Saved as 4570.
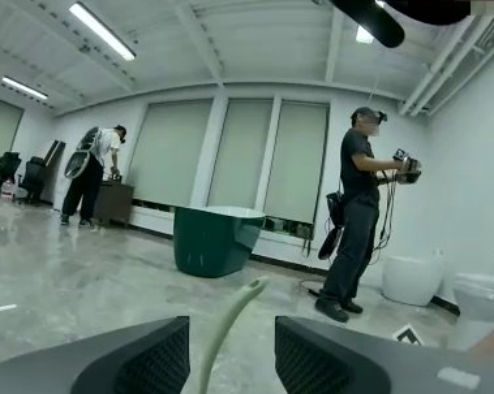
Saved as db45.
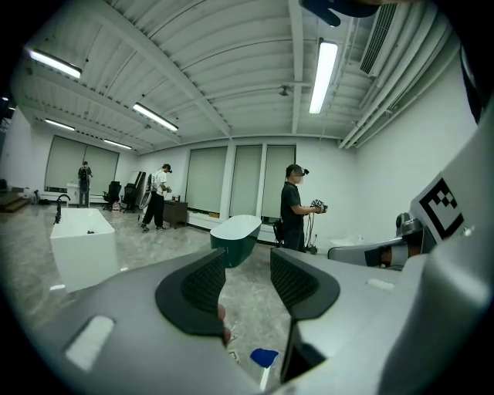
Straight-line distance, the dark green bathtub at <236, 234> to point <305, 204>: 1.69 meters.
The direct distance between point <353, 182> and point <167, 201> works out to 4.89 meters.
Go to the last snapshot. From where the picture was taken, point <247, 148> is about 3.14 meters away.
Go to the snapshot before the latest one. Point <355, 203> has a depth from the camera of 1.20 meters.
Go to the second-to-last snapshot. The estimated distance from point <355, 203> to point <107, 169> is 4.13 meters.
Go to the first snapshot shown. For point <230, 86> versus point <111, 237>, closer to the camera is point <111, 237>.
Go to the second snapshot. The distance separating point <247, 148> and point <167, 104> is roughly 2.22 meters.
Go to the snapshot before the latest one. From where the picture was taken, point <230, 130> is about 3.18 meters away.
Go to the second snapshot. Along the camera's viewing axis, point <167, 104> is 1.74 meters out.
